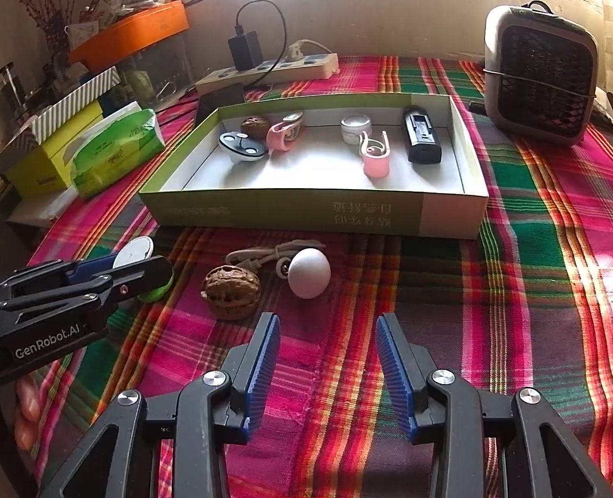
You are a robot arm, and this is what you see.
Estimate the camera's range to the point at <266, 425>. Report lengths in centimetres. approximately 11.9 centimetres
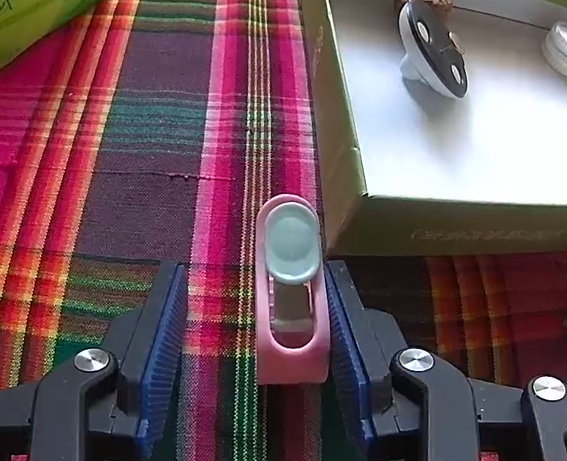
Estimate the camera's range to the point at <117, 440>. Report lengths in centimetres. approximately 6.9 centimetres
